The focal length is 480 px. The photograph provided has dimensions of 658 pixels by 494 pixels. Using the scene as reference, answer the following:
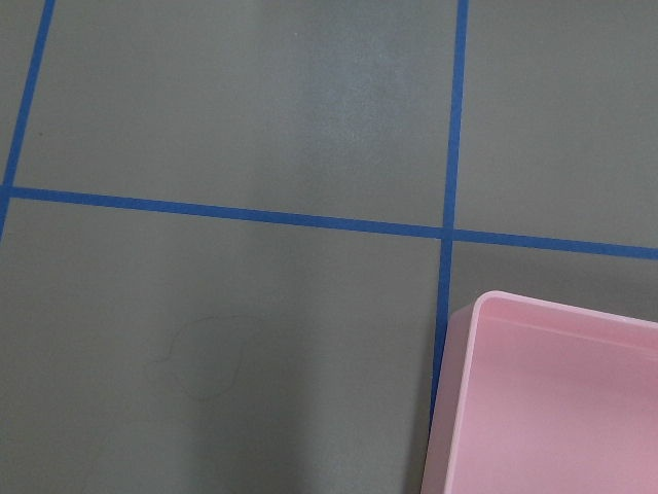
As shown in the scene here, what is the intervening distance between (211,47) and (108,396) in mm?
331

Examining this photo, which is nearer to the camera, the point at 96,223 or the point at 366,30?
the point at 96,223

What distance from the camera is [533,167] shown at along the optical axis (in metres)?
0.435

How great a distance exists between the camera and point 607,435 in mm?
395

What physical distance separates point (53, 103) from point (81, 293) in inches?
7.24

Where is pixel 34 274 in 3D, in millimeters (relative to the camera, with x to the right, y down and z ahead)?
(-263, 26, 423)

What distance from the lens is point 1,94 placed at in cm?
45.0

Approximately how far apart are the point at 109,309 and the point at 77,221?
8.6cm

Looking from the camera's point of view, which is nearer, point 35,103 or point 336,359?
point 336,359

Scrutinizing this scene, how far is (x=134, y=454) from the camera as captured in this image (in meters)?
0.398

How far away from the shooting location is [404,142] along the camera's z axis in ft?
1.442

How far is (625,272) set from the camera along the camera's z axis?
1.375ft

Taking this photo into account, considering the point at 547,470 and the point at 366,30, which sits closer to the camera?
the point at 547,470

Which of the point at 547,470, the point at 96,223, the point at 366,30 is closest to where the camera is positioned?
the point at 547,470

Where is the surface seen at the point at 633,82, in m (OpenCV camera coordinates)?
(0.287, -0.154, 0.448)

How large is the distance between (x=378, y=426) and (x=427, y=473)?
0.052m

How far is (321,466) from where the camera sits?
39.5cm

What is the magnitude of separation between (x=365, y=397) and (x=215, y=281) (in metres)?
0.165

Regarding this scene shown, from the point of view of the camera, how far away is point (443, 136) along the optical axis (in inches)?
17.34

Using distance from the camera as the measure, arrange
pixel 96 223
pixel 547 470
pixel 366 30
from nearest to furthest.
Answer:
pixel 547 470, pixel 96 223, pixel 366 30

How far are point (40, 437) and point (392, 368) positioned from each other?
0.303 metres

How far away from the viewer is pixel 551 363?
0.405m

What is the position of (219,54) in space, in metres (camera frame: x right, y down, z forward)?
(-0.106, -0.183, 0.455)
